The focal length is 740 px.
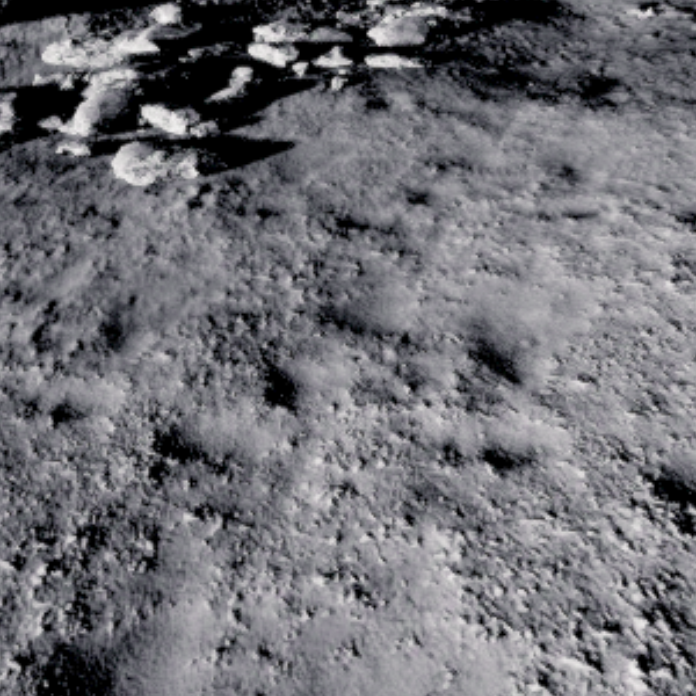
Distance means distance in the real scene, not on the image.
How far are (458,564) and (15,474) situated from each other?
401 cm

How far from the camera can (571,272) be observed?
744 cm

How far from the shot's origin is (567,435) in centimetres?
547

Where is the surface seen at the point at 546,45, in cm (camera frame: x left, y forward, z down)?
(-423, 1541, -636)

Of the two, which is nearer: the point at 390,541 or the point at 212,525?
the point at 390,541

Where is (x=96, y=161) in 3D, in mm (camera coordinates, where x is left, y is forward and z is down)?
(4062, 13179, -3074)

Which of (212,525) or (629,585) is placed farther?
(212,525)

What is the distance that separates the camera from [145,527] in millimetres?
5809

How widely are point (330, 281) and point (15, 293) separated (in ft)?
12.8

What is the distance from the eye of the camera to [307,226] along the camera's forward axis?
9.76m

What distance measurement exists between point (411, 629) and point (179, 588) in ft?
5.64

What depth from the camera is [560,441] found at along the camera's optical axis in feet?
17.8

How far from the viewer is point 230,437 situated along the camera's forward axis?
651 cm

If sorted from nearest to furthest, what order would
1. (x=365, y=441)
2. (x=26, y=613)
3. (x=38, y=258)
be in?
(x=26, y=613)
(x=365, y=441)
(x=38, y=258)

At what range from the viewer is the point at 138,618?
5.09 metres

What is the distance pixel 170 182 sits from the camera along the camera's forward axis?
11.9 metres

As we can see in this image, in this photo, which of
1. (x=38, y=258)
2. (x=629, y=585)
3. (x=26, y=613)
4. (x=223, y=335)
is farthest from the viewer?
(x=38, y=258)

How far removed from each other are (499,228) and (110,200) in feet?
19.8

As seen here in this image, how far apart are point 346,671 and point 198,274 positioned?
19.1ft

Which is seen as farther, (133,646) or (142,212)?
(142,212)

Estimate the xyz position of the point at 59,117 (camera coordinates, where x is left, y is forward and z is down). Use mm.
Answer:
(5114, 14557, -4166)

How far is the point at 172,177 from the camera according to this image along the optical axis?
464 inches

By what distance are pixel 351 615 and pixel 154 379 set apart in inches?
143
